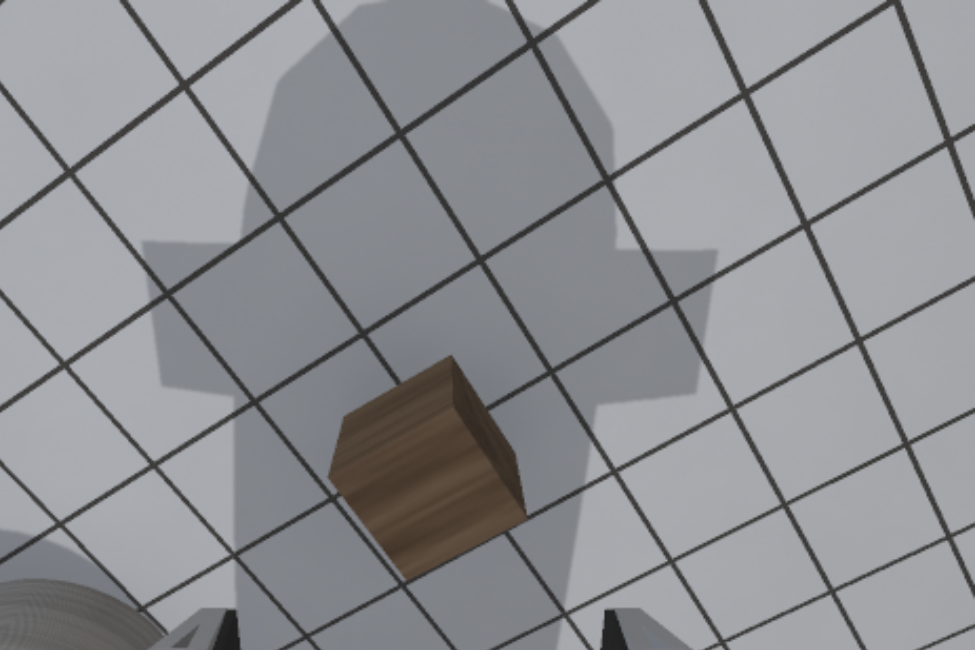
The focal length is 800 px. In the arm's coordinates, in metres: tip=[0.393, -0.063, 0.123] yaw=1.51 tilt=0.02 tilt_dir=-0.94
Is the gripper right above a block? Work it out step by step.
Block: pixel (428, 470)
Where the gripper would land: (425, 499)
Offset right in the picture ≈ 0.001 m
Offset up in the picture ≈ 0.008 m
Picture right, in the arm's axes = (cos(yaw), sin(yaw)) = (cos(1.51), sin(1.51)) = (0.061, 0.998)
Picture up, in the arm's axes = (-sin(yaw), cos(yaw)) = (-0.998, 0.061)
Move = offset right * picture right + offset up * picture up = 0.001 * (0.061, 0.998) + 0.008 * (-0.998, 0.061) = (-0.008, 0.001) m
Goal = tip + move = (0.393, -0.063) + (-0.008, 0.001) = (0.385, -0.062) m
Distance to move = sqrt((-0.008)^2 + 0.001^2) = 0.008 m
Lined up (within 0.02 m)? 0.008 < 0.02, so yes
